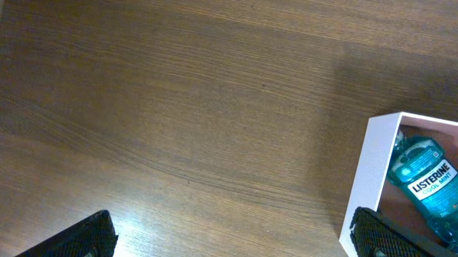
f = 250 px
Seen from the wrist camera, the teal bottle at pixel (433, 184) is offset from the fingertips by 25.4 cm to the right.
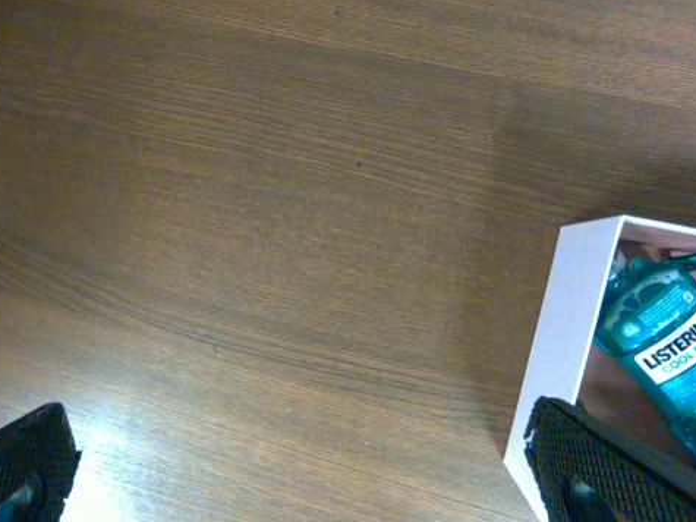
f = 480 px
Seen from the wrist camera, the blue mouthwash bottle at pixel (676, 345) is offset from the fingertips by 24.9 cm to the right.
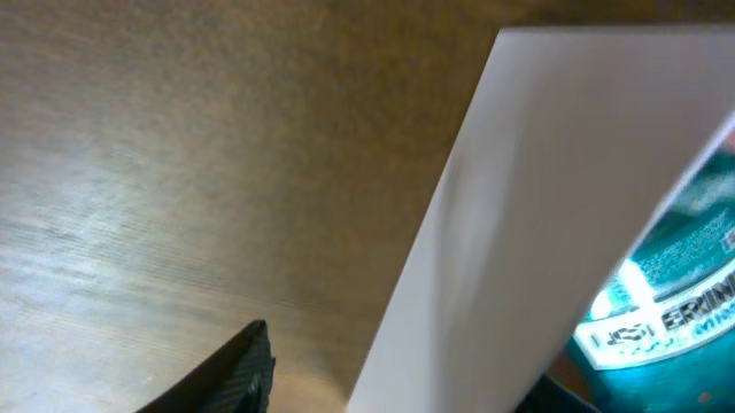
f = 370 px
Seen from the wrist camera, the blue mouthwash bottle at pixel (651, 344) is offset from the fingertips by 9.7 cm to the right.
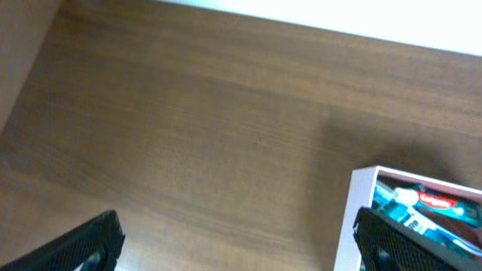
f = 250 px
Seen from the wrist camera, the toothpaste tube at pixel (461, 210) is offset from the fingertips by 31.4 cm to the right.
